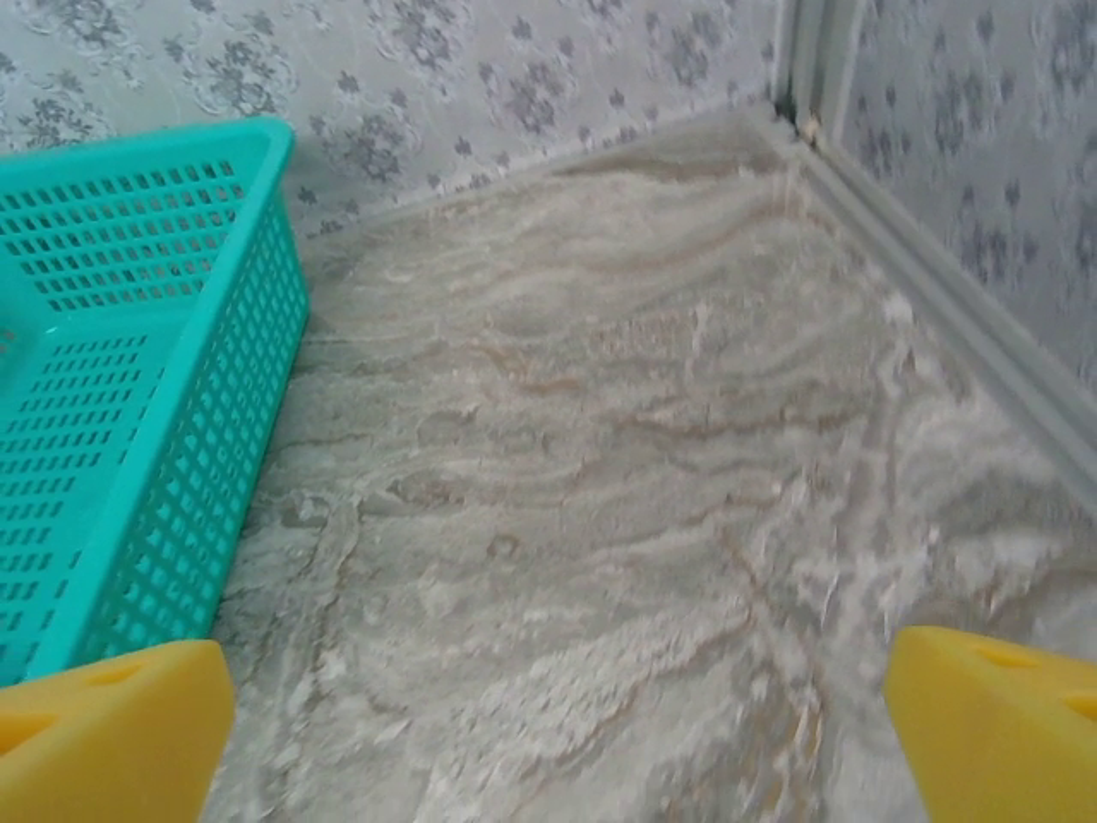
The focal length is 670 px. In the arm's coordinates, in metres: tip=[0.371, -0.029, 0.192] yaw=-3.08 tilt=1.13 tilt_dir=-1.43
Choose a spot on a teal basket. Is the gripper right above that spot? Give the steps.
Teal basket: pixel (155, 299)
Where the gripper would land: below the picture
Gap right in the picture ≈ -0.283 m
Gap up in the picture ≈ 0.298 m
Picture right, in the arm's axes = (cos(yaw), sin(yaw)) = (cos(-3.08), sin(-3.08)) = (-0.998, -0.062)
Picture up, in the arm's axes = (-sin(yaw), cos(yaw)) = (0.062, -0.998)
Move = gap right × picture right + gap up × picture up = -0.283 × (-0.998, -0.062) + 0.298 × (0.062, -0.998) = (0.301, -0.280) m
Goal = tip + move = (0.371, -0.029) + (0.301, -0.280) = (0.672, -0.309) m
Distance to move = √(0.301² + (-0.280)²) = 0.411 m
Lined up (within 0.02 m)? 0.411 ≥ 0.02, so no
